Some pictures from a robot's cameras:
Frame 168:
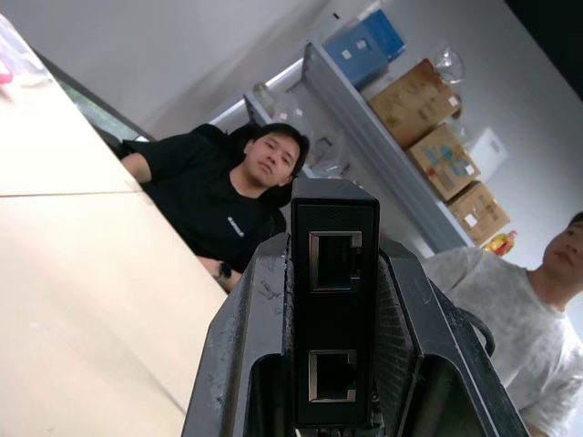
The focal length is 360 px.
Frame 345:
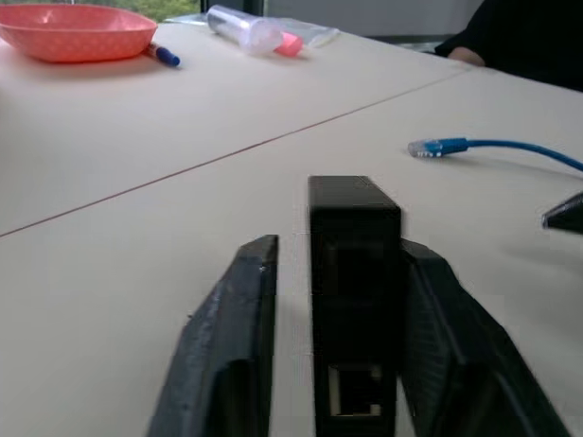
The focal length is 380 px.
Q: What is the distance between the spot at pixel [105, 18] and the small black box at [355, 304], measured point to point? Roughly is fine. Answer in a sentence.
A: I get 55 centimetres.
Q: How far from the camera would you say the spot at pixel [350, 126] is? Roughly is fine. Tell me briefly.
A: Looks like 32 centimetres.
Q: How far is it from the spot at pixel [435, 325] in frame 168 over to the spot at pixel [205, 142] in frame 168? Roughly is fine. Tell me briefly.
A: Looks like 110 centimetres.
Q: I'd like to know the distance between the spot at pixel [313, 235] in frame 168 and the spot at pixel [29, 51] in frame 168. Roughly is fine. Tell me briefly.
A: Somewhere around 85 centimetres.
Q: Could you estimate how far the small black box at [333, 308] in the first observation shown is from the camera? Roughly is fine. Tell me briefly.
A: 8 centimetres, roughly.
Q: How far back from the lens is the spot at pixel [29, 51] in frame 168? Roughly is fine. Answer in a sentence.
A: Its depth is about 68 centimetres.
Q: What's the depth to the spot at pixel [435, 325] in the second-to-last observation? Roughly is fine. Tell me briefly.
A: 6 centimetres or so.
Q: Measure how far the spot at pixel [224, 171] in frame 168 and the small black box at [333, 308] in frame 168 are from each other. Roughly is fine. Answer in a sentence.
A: It comes to 104 centimetres.
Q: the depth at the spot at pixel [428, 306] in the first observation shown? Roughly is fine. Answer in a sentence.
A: It's 7 centimetres away.
